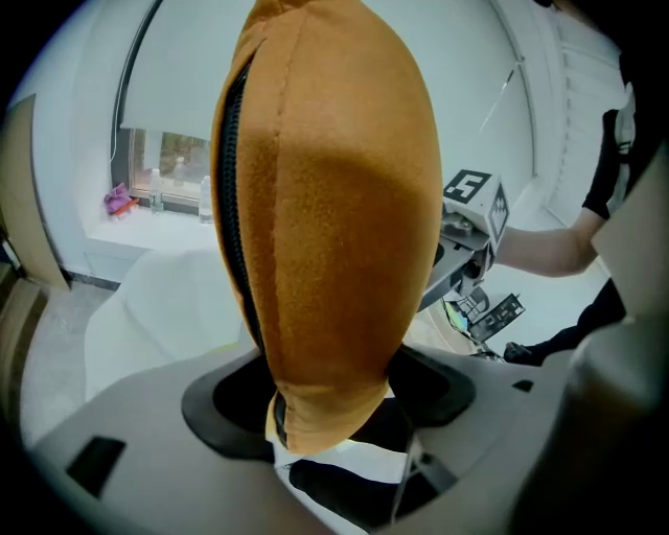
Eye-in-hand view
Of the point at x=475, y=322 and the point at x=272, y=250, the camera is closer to the point at x=272, y=250.
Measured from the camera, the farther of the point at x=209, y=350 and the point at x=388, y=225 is the point at x=209, y=350.
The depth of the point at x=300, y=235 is 5 cm.
